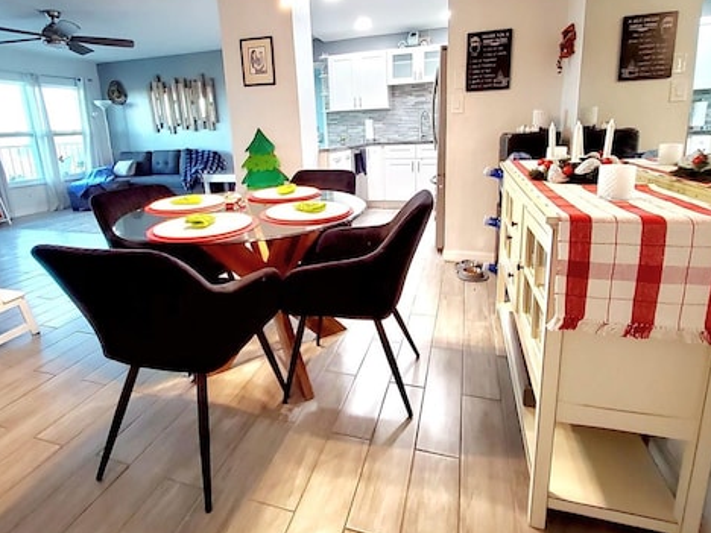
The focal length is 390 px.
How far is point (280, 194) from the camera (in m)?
2.05
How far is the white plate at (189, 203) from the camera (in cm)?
189.3
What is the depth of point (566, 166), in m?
1.29
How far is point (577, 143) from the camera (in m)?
1.59
